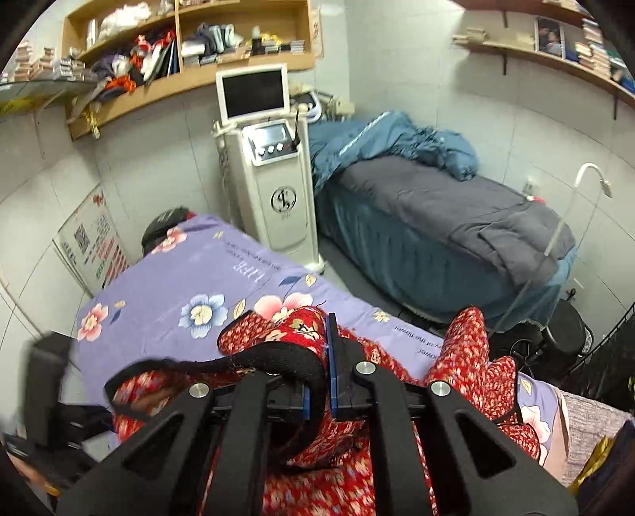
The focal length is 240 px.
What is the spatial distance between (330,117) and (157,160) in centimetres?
148.8

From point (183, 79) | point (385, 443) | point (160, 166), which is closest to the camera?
point (385, 443)

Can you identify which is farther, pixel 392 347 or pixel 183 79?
pixel 183 79

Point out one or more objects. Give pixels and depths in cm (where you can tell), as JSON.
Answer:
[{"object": "garment", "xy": [286, 330]}, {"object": "screen", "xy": [268, 135], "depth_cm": 99.0}, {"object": "black stool", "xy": [568, 334]}, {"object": "sheet", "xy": [167, 302], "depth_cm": 59.4}]

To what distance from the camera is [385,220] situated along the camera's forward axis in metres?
1.101

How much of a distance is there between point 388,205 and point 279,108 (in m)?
0.739

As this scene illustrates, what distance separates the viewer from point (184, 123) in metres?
1.125

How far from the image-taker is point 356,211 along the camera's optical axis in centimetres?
129.5

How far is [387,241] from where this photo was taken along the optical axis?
1.146 metres

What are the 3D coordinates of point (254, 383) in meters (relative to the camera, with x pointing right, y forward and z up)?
(-0.021, 0.073, -0.041)

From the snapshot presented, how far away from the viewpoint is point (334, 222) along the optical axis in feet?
5.071

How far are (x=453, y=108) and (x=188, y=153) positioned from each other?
1630mm

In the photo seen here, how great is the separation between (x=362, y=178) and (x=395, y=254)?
1.387 feet

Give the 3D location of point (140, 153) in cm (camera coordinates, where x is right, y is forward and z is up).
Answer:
(-105.5, 105.9, 65.1)

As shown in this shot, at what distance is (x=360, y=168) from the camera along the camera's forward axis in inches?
48.66

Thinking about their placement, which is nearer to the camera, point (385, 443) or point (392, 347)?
point (385, 443)

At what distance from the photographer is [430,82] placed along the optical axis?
1.082 m

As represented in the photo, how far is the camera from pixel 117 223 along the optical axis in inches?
45.64
